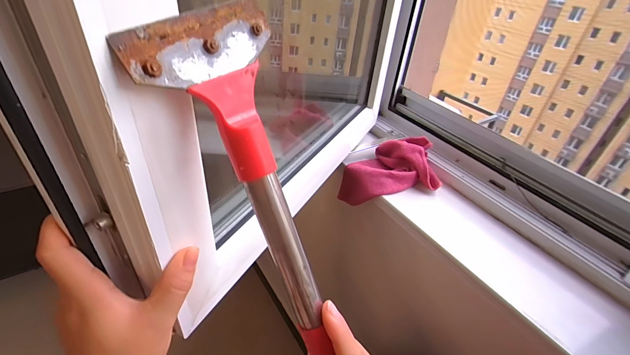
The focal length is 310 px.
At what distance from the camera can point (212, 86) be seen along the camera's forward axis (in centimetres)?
17.2

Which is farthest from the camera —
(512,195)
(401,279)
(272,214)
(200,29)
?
(401,279)

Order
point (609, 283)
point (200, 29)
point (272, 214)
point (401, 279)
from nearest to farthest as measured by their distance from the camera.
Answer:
point (200, 29)
point (272, 214)
point (609, 283)
point (401, 279)

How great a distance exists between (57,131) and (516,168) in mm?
580

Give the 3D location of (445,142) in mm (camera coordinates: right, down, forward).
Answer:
(250, -66, 598)

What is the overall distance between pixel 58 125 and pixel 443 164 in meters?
0.542

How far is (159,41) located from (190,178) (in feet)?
0.294

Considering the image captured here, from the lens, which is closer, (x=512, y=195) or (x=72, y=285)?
(x=72, y=285)

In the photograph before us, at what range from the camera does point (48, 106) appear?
0.171 metres

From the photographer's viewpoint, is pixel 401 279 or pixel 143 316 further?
pixel 401 279

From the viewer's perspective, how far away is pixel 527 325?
14.18 inches

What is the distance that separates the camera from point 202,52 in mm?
168

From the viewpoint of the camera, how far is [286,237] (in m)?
0.206

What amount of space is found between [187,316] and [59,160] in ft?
0.521

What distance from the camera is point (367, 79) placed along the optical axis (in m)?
0.553

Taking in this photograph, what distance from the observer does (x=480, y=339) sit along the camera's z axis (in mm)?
442

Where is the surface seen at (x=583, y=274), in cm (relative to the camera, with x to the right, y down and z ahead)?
(35.4, 12.8, 41.3)

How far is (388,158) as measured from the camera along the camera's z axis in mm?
569

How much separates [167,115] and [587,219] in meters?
0.547

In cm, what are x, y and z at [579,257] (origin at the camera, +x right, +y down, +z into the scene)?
(35.7, 10.7, 42.2)

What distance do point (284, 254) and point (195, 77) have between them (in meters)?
0.120

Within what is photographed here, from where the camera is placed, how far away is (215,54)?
0.573 ft

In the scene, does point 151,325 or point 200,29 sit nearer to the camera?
point 200,29
